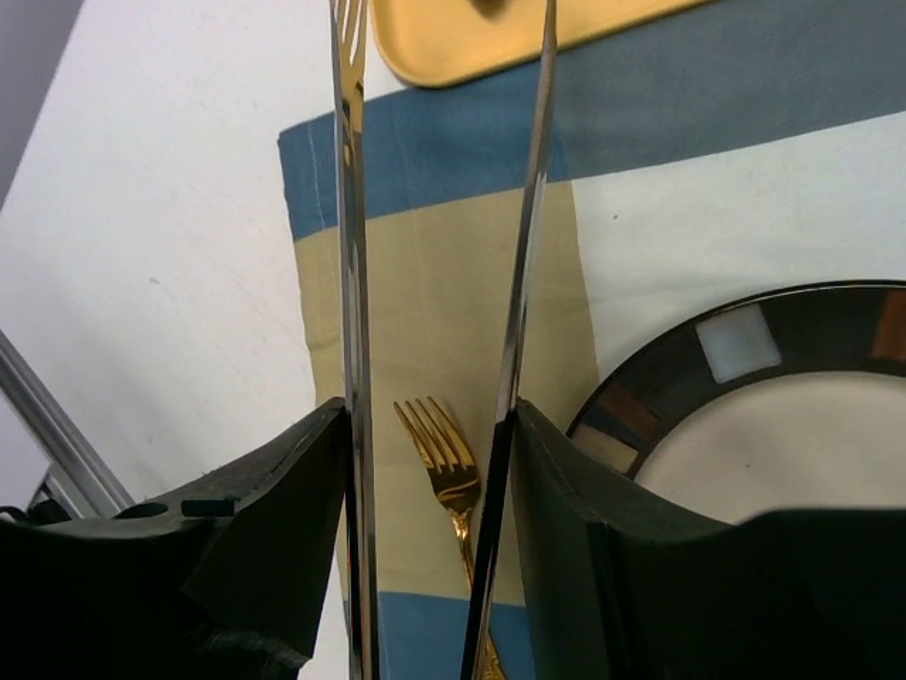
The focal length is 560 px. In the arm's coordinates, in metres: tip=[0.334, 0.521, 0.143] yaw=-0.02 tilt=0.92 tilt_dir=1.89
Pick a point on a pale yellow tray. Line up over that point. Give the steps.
Pale yellow tray: at (439, 43)
Going straight down, the gripper lands at: (538, 377)
Error right in the picture ~ -0.048 m
Error up in the picture ~ 0.156 m
Picture right, in the arm's axes = (cos(yaw), sin(yaw)) = (cos(-0.02), sin(-0.02)) = (1.000, -0.020)
Picture up, in the arm's axes = (-sin(yaw), cos(yaw)) = (0.020, 1.000)
Move = error right * picture right + error up * picture up = -0.048 * (1.000, -0.020) + 0.156 * (0.020, 1.000) = (-0.045, 0.157) m
New position = tip + move = (0.334, 0.521) + (-0.045, 0.157) = (0.289, 0.678) m
Distance to move = sqrt((-0.045)**2 + 0.157**2) = 0.163 m
Lined up already (within 0.02 m)? 0.163 >= 0.02, so no
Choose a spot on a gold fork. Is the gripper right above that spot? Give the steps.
Gold fork: at (448, 459)
Going straight down, the gripper lands at: (538, 377)
Error right in the picture ~ -0.045 m
Error up in the picture ~ -0.043 m
Picture right, in the arm's axes = (cos(yaw), sin(yaw)) = (cos(-0.02), sin(-0.02)) = (1.000, -0.020)
Picture up, in the arm's axes = (-sin(yaw), cos(yaw)) = (0.020, 1.000)
Move = error right * picture right + error up * picture up = -0.045 * (1.000, -0.020) + (-0.043) * (0.020, 1.000) = (-0.046, -0.042) m
New position = tip + move = (0.334, 0.521) + (-0.046, -0.042) = (0.288, 0.479) m
Distance to move = sqrt((-0.046)**2 + (-0.042)**2) = 0.062 m
Lined up (within 0.02 m)? 0.062 >= 0.02, so no
